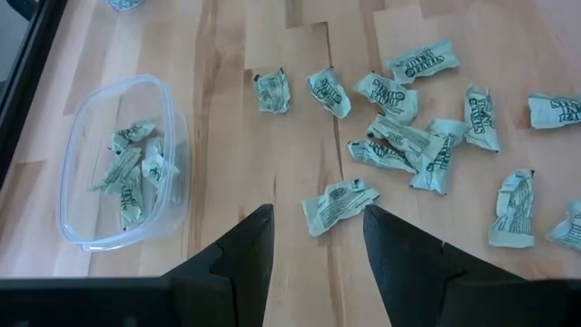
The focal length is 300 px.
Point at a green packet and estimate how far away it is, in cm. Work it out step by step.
Pixel: (432, 58)
Edge pixels: (393, 72), (453, 51)
Apparent size = √((453 − 393)² + (72 − 51)²) = 64 px
True size ≈ 5.3 cm
Depth = focal length × true size / apparent size = 300 × 5.3 / 64 = 24.8 cm
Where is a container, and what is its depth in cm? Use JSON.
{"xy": [133, 100], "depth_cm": 31.3}
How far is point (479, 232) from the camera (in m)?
0.20
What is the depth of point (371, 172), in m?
0.23
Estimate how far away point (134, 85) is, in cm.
32.1
